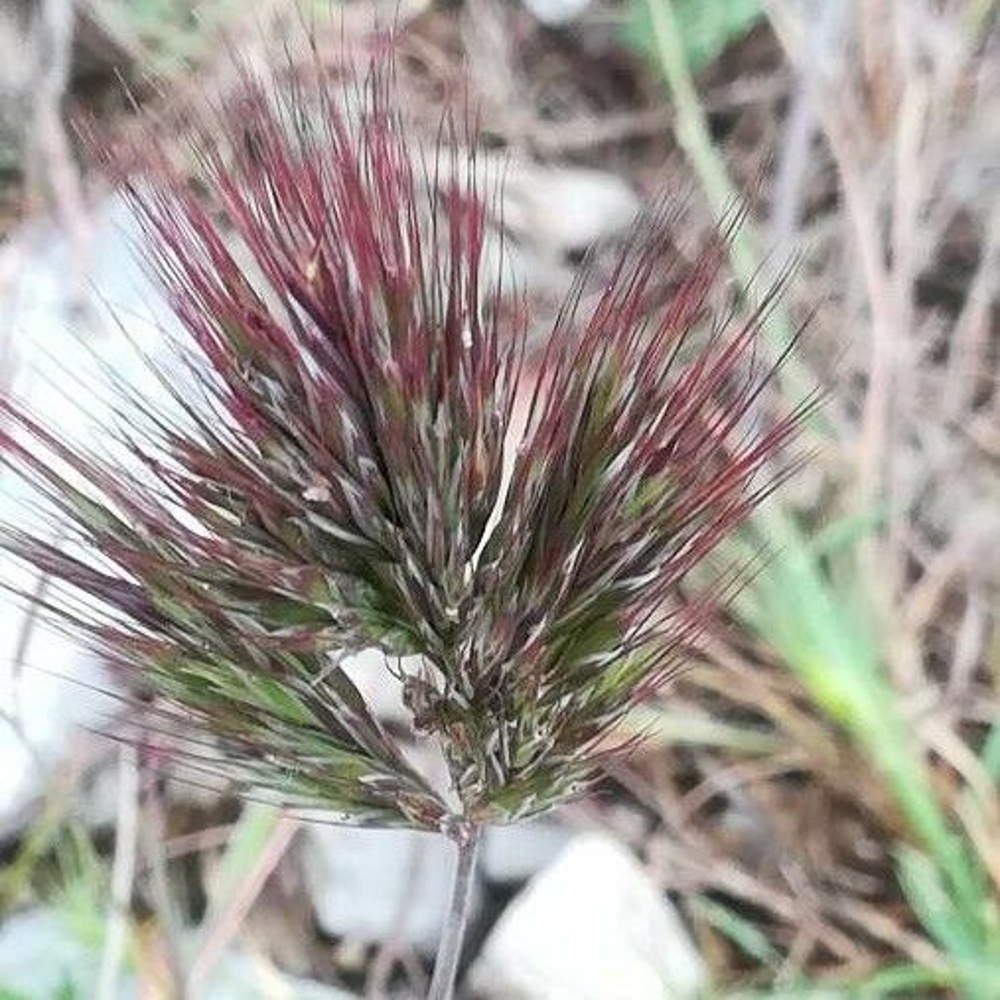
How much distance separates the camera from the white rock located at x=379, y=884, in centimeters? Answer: 36.0
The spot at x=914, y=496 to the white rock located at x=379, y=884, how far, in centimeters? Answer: 10.6
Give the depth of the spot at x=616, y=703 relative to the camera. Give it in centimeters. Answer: 23.9
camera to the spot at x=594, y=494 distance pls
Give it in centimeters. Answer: 22.8
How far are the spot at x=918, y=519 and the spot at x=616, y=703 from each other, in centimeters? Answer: 16.2
